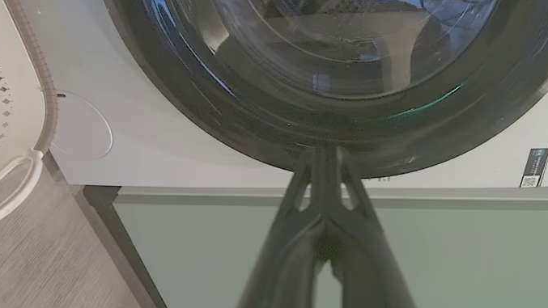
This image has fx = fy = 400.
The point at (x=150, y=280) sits 804 millimetres from the camera.
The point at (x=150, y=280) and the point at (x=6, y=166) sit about 426 millimetres from each other.
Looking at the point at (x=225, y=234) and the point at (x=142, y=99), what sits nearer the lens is the point at (x=142, y=99).
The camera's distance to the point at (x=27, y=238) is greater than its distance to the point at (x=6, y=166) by 198 millimetres.
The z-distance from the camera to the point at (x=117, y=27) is 432 millimetres.
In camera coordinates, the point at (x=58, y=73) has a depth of 530 millimetres.
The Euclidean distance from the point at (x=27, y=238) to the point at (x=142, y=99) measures 291 millimetres.
